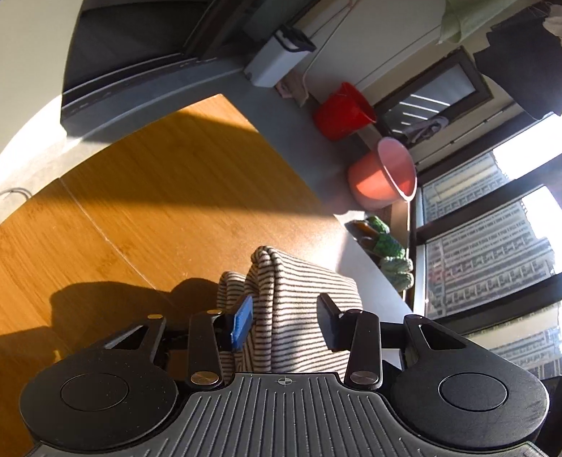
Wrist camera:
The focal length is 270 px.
Q1. Distance of the spot at pixel <138, 47> from the lens?
A1. ~884 mm

Q2. Distance of the spot at pixel <111, 303> from the lens?
A2. ~175 mm

Q3. Distance of the spot at pixel <357, 54> from the lens?
A3. ~1496 mm

Q4. Distance of the spot at pixel <267, 176> from the lens?
A4. ~352 mm

Q5. Distance of the spot at pixel <231, 257> from the lens?
A5. ~268 mm

